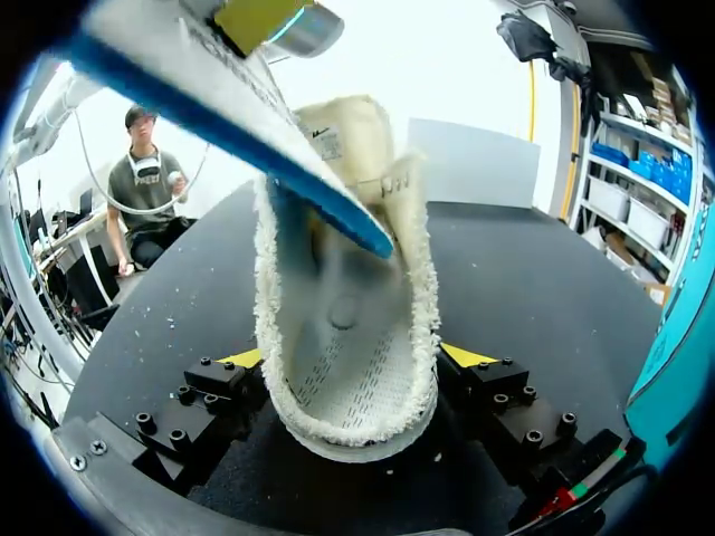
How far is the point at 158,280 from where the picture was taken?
Around 19 centimeters
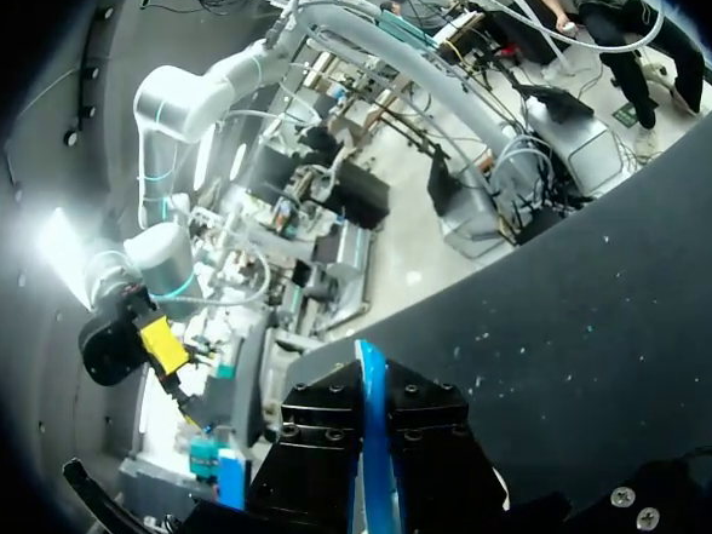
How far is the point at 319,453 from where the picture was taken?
Around 6 centimeters
